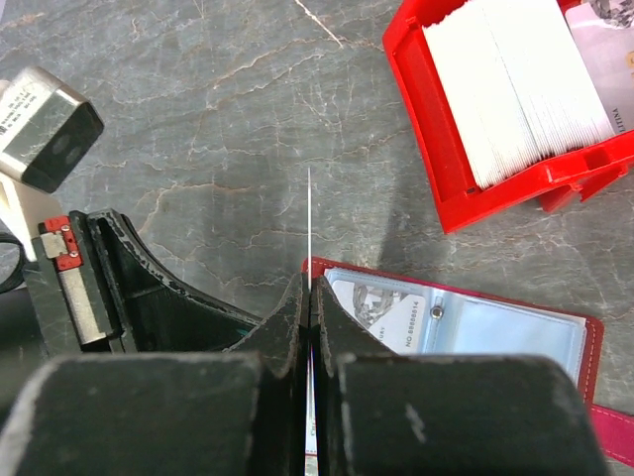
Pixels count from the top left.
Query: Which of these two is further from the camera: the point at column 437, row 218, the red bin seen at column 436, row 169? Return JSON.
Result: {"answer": "point at column 437, row 218"}
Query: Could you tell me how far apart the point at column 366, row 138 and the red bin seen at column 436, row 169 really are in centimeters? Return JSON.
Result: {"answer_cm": 6.6}
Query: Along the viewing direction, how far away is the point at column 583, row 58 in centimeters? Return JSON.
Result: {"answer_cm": 20.3}
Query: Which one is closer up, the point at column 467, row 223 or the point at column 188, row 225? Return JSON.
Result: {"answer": "point at column 467, row 223"}
